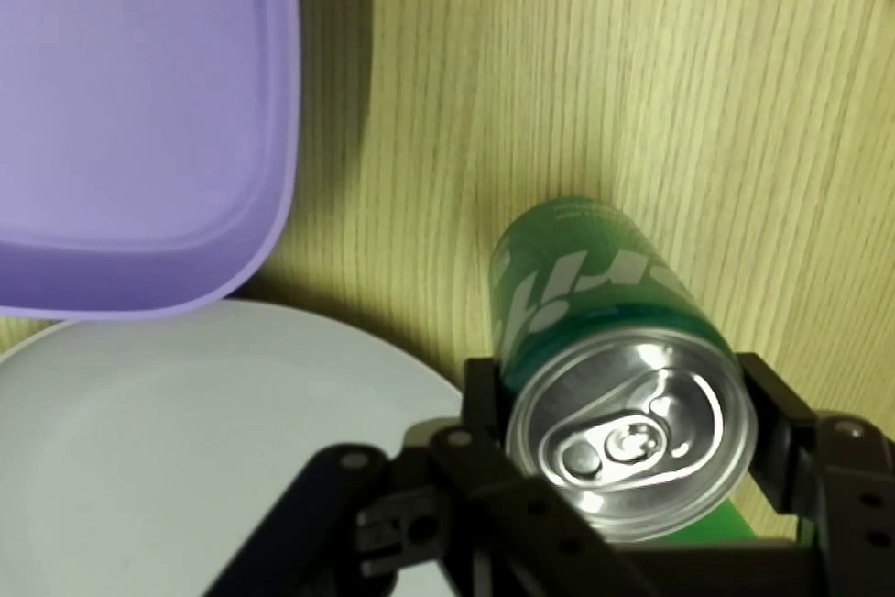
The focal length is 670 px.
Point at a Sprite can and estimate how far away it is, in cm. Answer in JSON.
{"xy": [632, 426], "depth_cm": 13.9}
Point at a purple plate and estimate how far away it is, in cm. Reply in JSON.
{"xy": [99, 115], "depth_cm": 23.0}
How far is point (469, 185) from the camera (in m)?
0.247
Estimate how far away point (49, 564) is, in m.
0.321
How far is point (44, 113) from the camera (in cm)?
22.9
